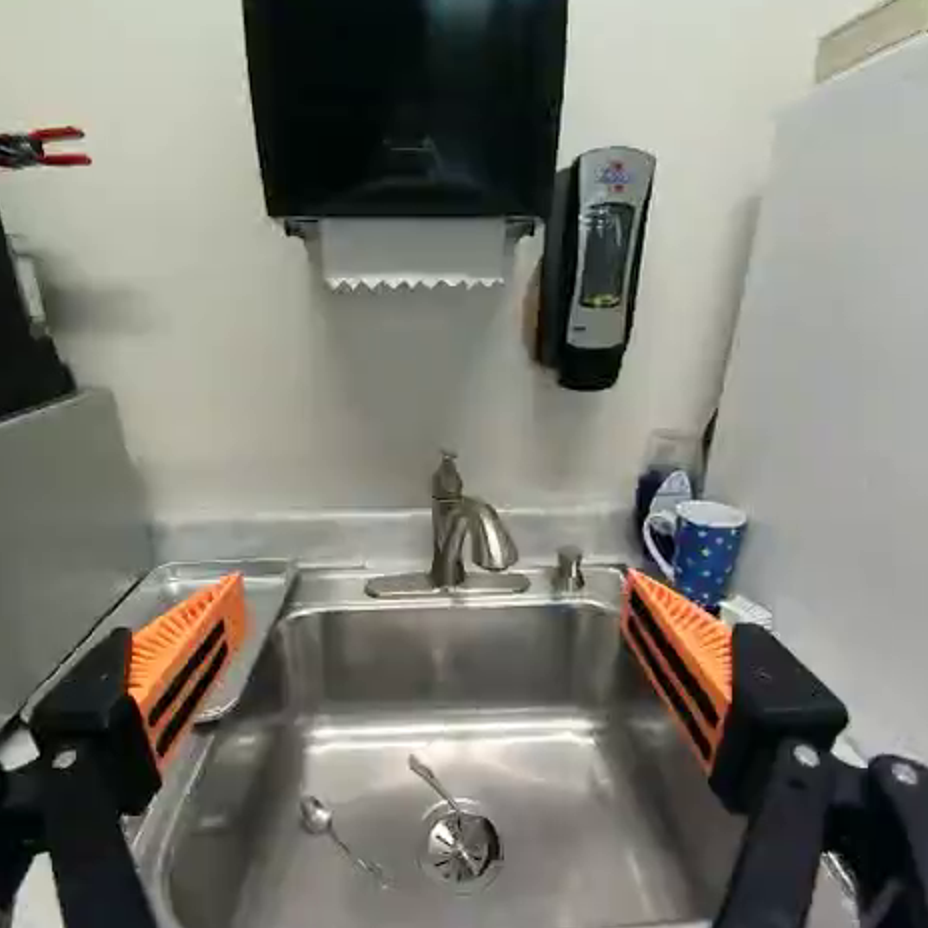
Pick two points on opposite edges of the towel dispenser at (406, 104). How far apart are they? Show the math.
True span ≈ 28.6 cm
Endpoints: (253, 104), (561, 104)
Apparent span = 561 - 253 = 308 px
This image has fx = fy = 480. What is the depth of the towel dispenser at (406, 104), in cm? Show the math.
Depth = focal length × true span / apparent span = 480 × 28.6 / 308 = 44.6 cm
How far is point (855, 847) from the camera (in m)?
0.103
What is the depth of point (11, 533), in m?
0.498
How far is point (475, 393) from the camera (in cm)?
76.7
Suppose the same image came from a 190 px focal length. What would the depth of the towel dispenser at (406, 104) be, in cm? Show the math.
Depth = focal length × true span / apparent span = 190 × 28.6 / 308 = 17.6 cm
